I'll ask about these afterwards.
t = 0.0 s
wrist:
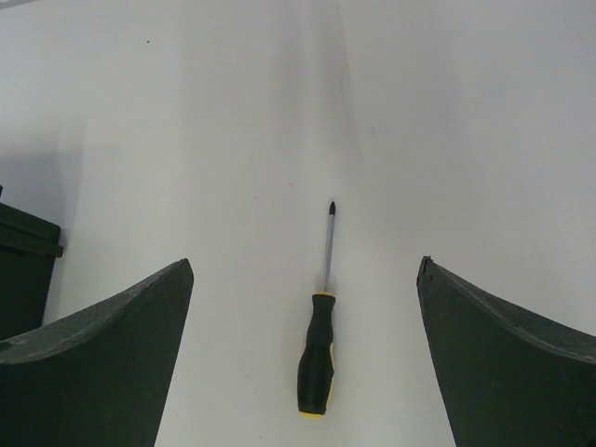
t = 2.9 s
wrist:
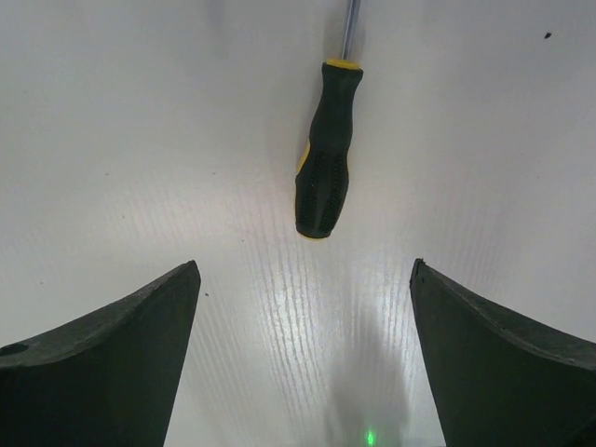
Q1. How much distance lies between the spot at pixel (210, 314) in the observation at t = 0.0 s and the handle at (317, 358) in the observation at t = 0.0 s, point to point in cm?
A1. About 9.5 cm.

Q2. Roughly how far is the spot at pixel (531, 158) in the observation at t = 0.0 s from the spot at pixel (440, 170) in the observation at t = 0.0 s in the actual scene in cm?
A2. About 6.9 cm.

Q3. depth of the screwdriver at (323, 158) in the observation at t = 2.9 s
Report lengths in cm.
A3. About 17.7 cm.

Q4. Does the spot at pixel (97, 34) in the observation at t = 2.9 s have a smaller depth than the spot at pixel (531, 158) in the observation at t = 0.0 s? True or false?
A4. True.

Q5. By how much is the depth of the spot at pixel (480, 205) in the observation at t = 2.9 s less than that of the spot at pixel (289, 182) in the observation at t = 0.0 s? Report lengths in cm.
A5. 12.8 cm.

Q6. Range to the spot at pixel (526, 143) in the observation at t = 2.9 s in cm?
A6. About 19.0 cm.

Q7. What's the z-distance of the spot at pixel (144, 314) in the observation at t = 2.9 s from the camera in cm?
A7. About 9.8 cm.

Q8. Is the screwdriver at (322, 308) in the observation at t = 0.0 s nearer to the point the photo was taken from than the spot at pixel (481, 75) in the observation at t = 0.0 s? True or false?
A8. True.

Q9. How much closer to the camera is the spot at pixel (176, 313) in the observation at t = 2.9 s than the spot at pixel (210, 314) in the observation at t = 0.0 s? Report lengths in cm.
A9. 19.4 cm.

